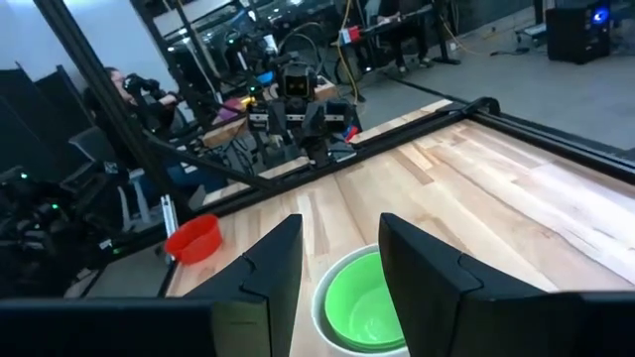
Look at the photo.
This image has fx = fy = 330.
The horizontal offset in the image from the tool tip to the white bowl seen at (x=318, y=315) is 0.008 m left.
Distance from the fingertips to the green bowl seen at (x=362, y=318): 0.302 m.
The remaining forward travel before the fingers are even with the white bowl seen at (x=318, y=315) is 0.169 m.
